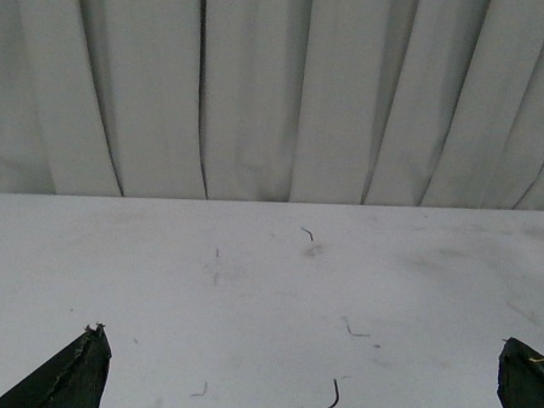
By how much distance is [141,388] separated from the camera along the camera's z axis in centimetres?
39.4

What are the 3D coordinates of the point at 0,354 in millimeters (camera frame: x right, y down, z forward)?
(-248, 137, 420)

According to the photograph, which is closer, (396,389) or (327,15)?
(396,389)

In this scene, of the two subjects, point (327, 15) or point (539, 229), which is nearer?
point (327, 15)

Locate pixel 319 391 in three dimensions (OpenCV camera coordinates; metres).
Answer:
(0.040, 0.160, 0.403)

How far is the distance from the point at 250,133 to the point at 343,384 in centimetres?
35.1

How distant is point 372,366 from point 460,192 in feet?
1.178

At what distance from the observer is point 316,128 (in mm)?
631

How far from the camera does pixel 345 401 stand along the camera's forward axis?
0.396 metres

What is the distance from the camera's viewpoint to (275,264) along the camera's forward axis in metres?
0.568

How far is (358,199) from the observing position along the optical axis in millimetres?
705

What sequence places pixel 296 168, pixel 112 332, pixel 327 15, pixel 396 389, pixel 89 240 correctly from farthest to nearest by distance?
pixel 296 168 > pixel 89 240 > pixel 327 15 > pixel 112 332 > pixel 396 389

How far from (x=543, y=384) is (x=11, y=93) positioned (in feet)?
2.207

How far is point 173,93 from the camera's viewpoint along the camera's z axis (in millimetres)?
598

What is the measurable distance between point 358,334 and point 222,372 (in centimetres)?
14.2

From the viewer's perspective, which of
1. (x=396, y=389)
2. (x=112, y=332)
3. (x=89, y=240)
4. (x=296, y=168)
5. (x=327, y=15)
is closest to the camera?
(x=396, y=389)

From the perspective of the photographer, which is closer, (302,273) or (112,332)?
(112,332)

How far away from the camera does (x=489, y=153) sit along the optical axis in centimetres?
65.2

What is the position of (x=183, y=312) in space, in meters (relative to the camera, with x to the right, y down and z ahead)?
(-0.091, 0.111, 0.486)

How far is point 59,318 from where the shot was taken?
0.470m

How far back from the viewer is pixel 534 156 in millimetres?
664

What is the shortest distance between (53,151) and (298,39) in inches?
13.96

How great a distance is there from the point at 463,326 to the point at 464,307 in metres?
0.034
